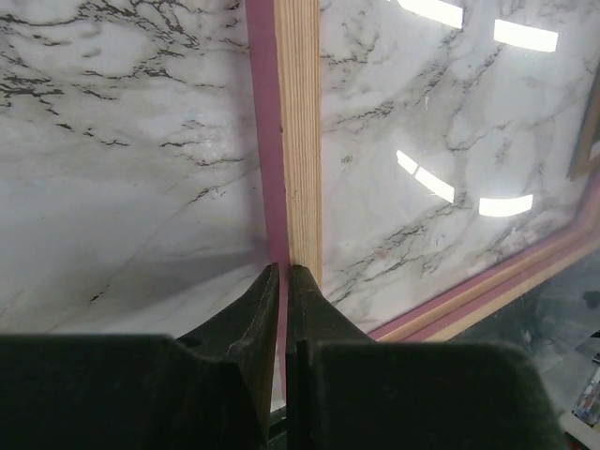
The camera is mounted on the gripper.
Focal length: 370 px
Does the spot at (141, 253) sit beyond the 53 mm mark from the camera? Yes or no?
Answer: yes
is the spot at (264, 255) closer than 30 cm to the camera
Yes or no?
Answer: yes
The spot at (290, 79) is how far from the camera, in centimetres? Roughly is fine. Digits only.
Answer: 12
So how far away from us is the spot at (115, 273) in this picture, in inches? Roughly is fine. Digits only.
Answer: 5
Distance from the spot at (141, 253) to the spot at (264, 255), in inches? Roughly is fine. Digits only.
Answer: 2
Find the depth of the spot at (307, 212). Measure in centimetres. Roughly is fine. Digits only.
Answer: 14
